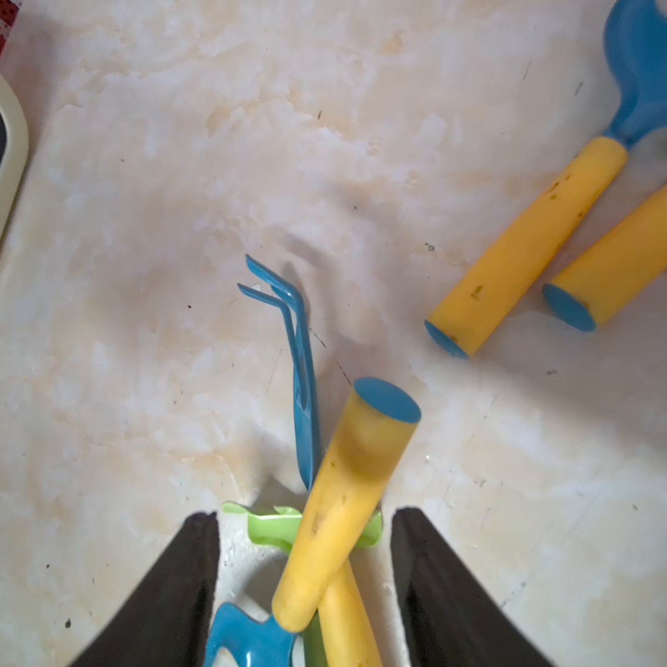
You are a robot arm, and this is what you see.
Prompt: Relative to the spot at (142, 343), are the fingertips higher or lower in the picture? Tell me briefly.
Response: The fingertips are lower in the picture.

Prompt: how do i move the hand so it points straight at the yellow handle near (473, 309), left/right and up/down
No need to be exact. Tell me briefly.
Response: Slide 0.07 metres right and 0.02 metres up.

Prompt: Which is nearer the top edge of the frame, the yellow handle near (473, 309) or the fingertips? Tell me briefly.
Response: The yellow handle near (473, 309) is closer to the top edge than the fingertips.

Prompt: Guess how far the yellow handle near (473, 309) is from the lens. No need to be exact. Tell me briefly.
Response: Roughly 0.16 metres.

